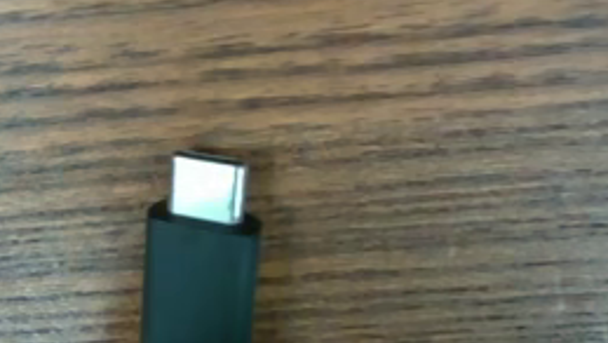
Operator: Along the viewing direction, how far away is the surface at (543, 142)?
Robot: 8.4 cm
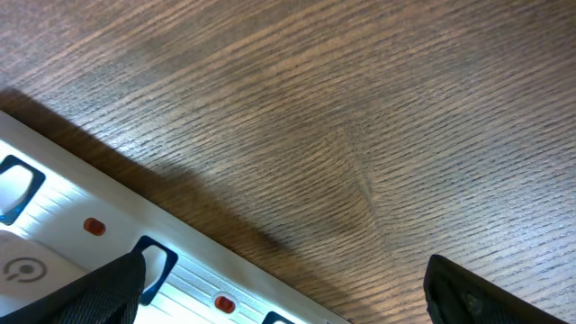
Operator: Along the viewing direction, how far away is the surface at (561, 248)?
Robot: 11.7 cm
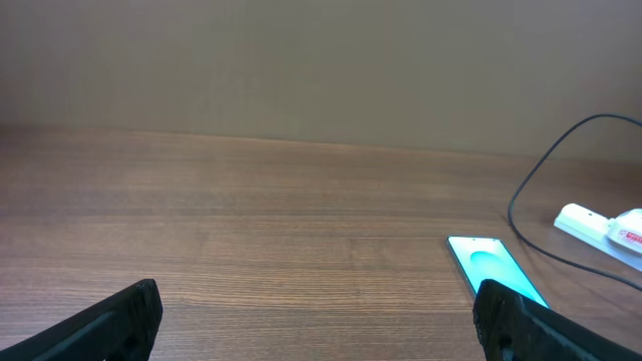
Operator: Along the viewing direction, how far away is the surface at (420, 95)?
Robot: 60.1 cm
